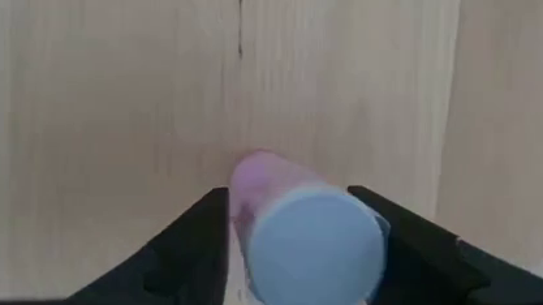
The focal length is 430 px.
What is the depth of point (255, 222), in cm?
7.5
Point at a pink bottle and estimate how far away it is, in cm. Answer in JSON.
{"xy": [313, 235], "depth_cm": 7.6}
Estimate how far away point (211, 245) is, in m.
0.08
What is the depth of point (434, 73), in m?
0.14
